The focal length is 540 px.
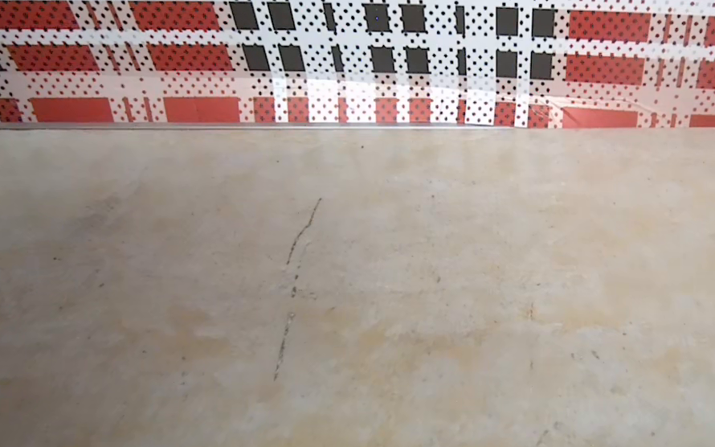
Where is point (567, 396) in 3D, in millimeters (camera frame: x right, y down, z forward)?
(98, 76, 235)

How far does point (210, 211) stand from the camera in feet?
1.342

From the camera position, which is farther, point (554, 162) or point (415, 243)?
point (554, 162)

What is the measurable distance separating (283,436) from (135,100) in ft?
1.358

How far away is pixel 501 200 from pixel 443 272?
85 mm

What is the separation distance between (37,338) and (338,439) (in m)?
0.175

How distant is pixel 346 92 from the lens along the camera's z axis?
531 millimetres

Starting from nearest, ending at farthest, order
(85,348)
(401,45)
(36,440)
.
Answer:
(36,440) < (85,348) < (401,45)

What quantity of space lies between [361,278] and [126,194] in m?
0.198

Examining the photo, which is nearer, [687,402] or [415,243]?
[687,402]

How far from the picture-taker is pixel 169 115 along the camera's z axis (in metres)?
0.582

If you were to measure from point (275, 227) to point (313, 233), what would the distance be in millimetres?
26

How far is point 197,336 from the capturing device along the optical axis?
0.312 meters

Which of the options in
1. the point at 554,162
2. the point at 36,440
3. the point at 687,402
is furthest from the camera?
the point at 554,162

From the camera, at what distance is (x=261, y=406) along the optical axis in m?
0.267

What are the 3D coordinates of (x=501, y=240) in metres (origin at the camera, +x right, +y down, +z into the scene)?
(0.093, 0.010, 0.336)

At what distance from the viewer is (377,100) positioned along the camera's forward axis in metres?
0.524

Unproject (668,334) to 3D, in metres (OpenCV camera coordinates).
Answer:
(0.163, 0.055, 0.251)

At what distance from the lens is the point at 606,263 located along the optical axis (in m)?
0.304

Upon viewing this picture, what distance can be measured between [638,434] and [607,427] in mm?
14

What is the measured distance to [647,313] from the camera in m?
0.266

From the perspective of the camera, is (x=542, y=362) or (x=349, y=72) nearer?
(x=542, y=362)

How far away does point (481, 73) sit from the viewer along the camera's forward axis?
486 millimetres
